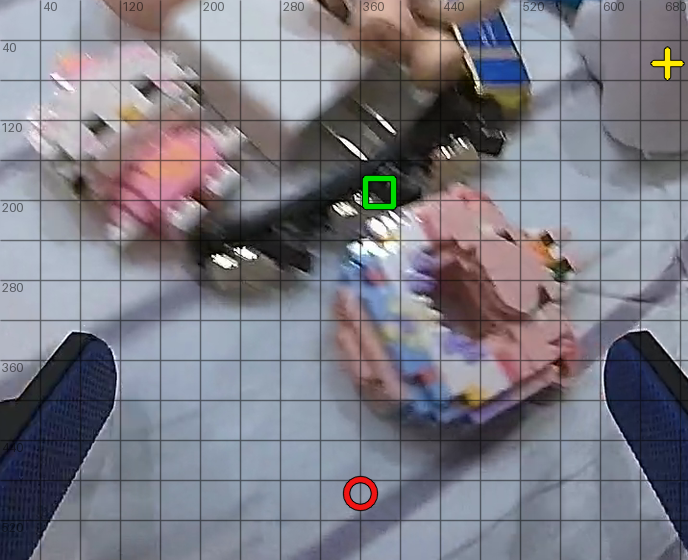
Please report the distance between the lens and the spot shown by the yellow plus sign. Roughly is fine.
6 inches, roughly.
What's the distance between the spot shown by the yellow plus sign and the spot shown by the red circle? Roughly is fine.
My estimate is 5 inches.
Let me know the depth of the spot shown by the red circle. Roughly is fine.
That's 5 inches.
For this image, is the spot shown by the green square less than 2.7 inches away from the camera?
no
